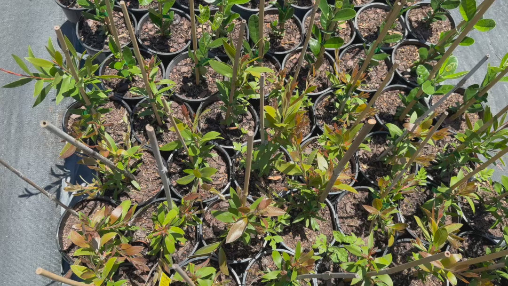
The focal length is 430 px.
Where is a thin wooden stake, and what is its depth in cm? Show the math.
Position in the image: (235, 69)
Opposite edges: (227, 121), (243, 20)
Apparent size = √((243 - 227)² + (121 - 20)²) = 102 px
Physical size ≈ 19.3 cm
Depth = focal length · physical size / apparent size = 430 · 19.3 / 102 = 81.4 cm
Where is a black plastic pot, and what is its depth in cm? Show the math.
Position in the image: (205, 243)
Opposite edges: (213, 201), (245, 262)
Apparent size = √((245 - 213)² + (262 - 201)²) = 69 px
Physical size ≈ 15.0 cm
Depth = focal length · physical size / apparent size = 430 · 15.0 / 69 = 93.5 cm
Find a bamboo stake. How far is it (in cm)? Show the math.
Position in the image: (436, 105)
Opposite edges: (379, 158), (489, 56)
Apparent size = √((489 - 379)² + (158 - 56)²) = 150 px
Physical size ≈ 32.6 cm
Depth = focal length · physical size / apparent size = 430 · 32.6 / 150 = 93.5 cm
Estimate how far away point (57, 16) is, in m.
1.256
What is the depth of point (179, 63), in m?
1.103
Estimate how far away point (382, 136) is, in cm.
105.2
